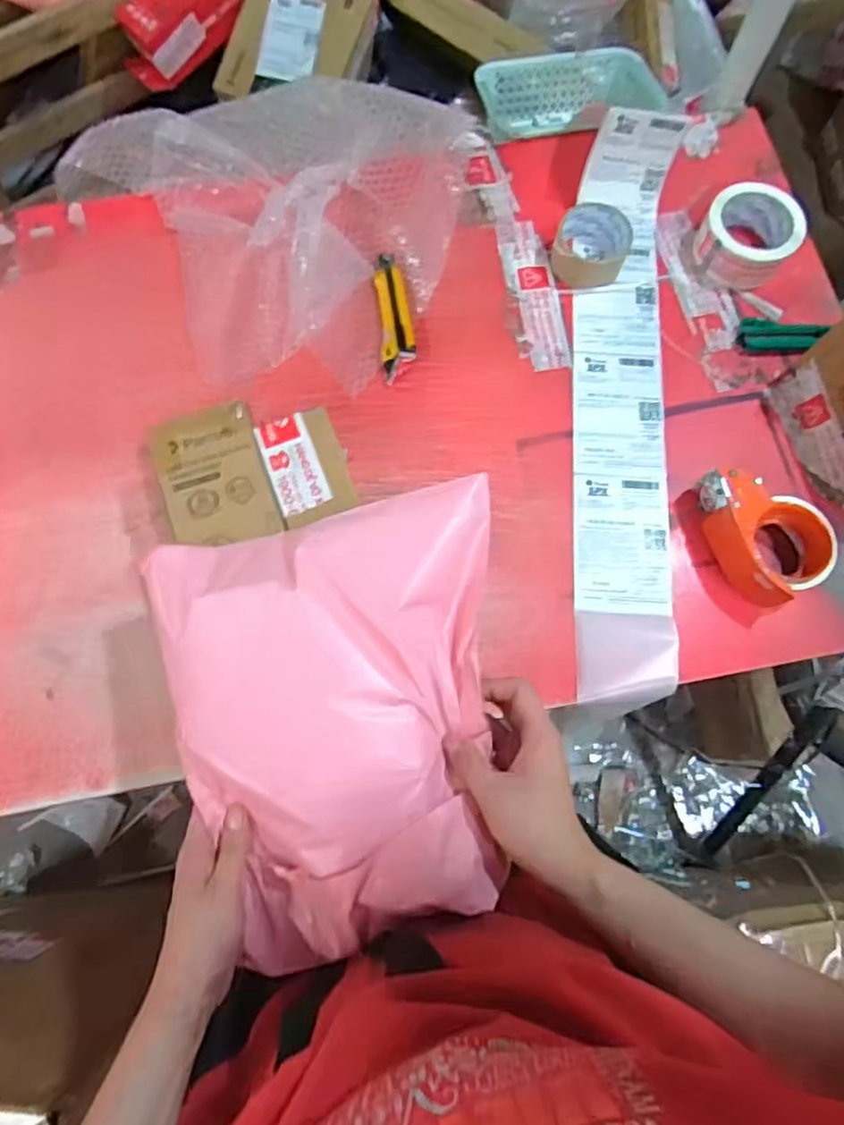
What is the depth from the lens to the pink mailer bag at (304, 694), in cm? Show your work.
Edges: (250, 541), (346, 957)
Real size parallel to the image plane ≈ 33.6 cm
Apparent size = √((346 - 250)² + (957 - 541)²) = 427 px
Focal length ≈ 660 px
Depth = focal length × real size / apparent size = 660 × 33.6 / 427 = 51.9 cm
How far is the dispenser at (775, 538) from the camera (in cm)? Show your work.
Edges: (703, 538), (836, 538)
Real size parallel to the image plane ≈ 13.4 cm
Apparent size = 836 - 703 = 133 px
Depth = focal length × real size / apparent size = 660 × 13.4 / 133 = 66.5 cm
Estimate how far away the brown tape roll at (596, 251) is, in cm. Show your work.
Edges: (590, 202), (590, 289)
Real size parallel to the image plane ≈ 10.0 cm
Apparent size = 289 - 202 = 87 px
Depth = focal length × real size / apparent size = 660 × 10.0 / 87 = 75.9 cm
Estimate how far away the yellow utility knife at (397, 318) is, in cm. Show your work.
Edges: (380, 254), (392, 379)
Real size parallel to the image plane ≈ 14.3 cm
Apparent size = √((392 - 380)² + (379 - 254)²) = 126 px
Depth = focal length × real size / apparent size = 660 × 14.3 / 126 = 74.9 cm
